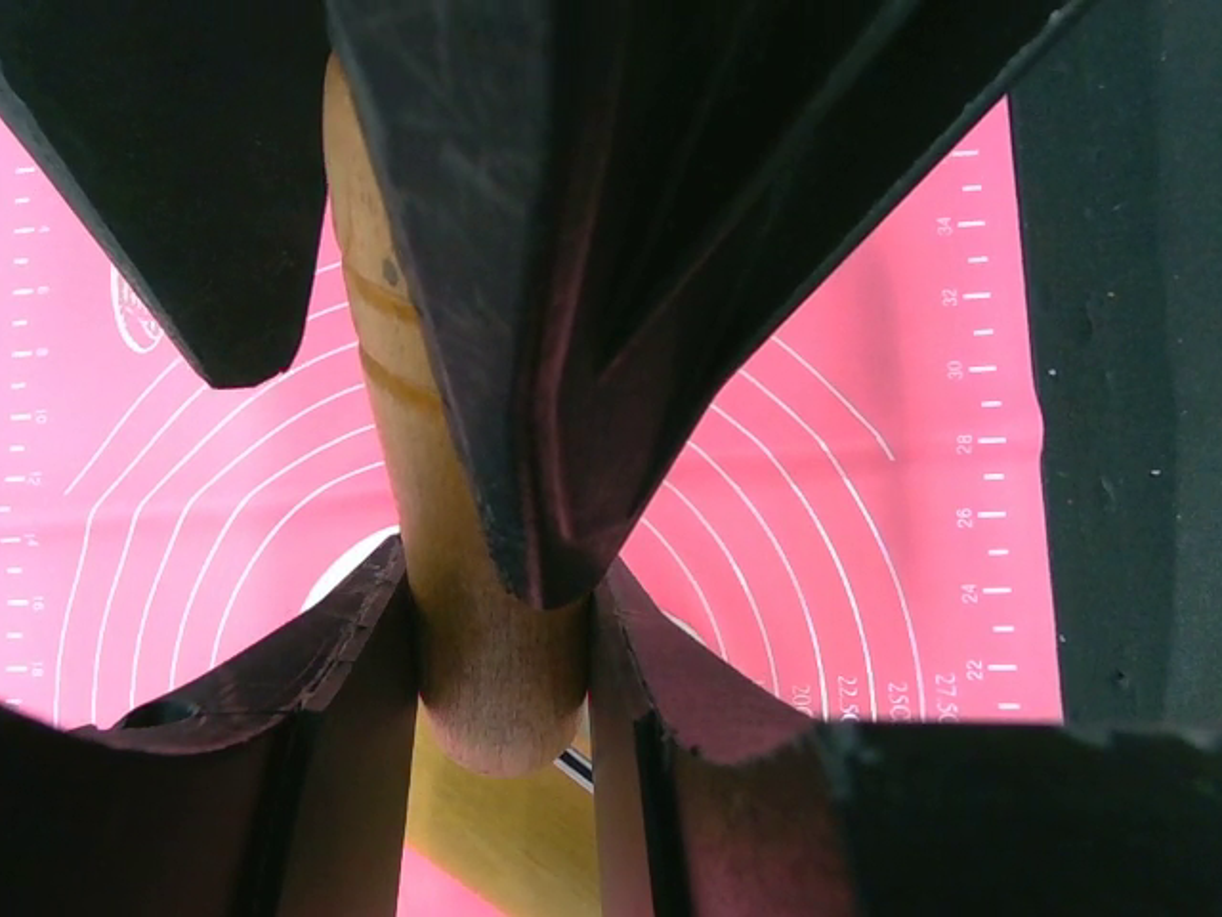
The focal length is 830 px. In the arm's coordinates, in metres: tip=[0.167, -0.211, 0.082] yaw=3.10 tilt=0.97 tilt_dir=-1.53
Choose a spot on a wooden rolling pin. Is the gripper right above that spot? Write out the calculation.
Wooden rolling pin: pixel (512, 686)
Going straight down, the gripper lands at: (551, 554)
Gap right in the image ~ 0.011 m (measured parallel to the ground, though from here the point appears left of the landing spot)
Gap up in the image ~ -0.011 m
Image right, in the arm's axes = (cos(yaw), sin(yaw)) = (cos(3.10), sin(3.10)) = (-0.999, 0.042)
Image up, in the arm's axes = (-sin(yaw), cos(yaw)) = (-0.042, -0.999)
Move = gap right * image right + gap up * image up = 0.011 * (-0.999, 0.042) + (-0.011) * (-0.042, -0.999) = (-0.011, 0.011) m
Target = tip + move = (0.167, -0.211) + (-0.011, 0.011) = (0.156, -0.200) m
Length of the move = sqrt((-0.011)**2 + 0.011**2) = 0.016 m
Lined up (within 0.02 m)? 0.016 < 0.02, so yes
